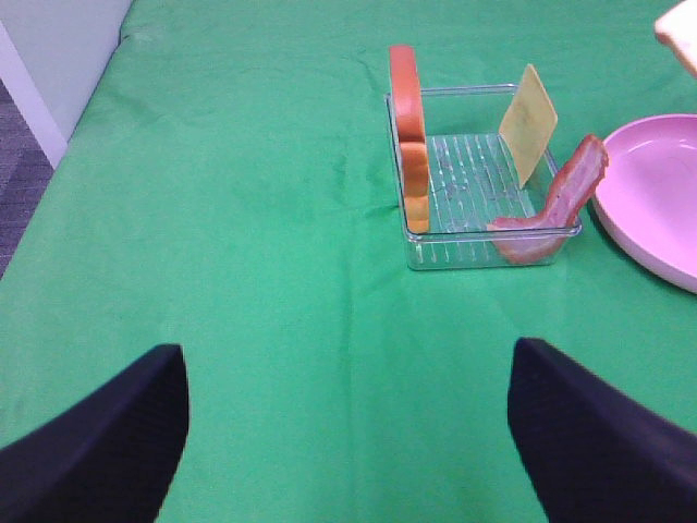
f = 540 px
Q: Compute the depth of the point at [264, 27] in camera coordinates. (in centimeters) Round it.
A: 71 cm
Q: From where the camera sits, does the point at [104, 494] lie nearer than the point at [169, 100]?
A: Yes
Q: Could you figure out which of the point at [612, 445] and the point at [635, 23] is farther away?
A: The point at [635, 23]
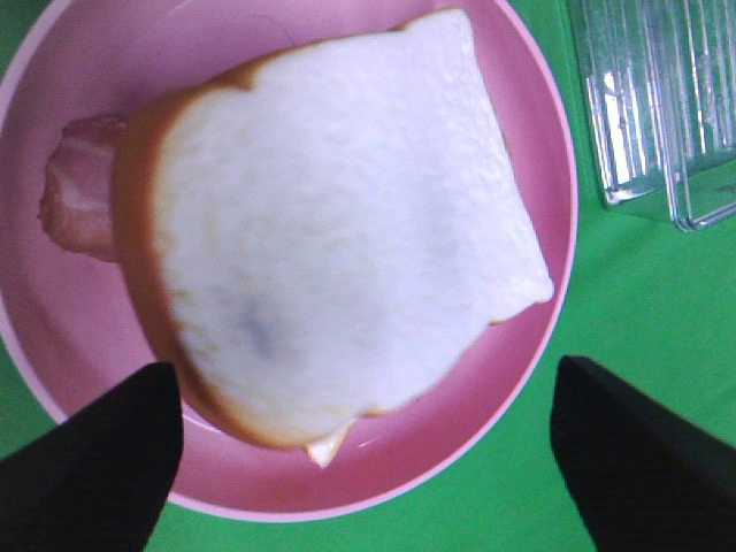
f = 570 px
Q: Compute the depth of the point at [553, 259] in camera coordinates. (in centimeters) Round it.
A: 24 cm
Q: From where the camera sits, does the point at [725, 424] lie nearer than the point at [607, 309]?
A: No
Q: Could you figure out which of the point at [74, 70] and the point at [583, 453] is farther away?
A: The point at [74, 70]
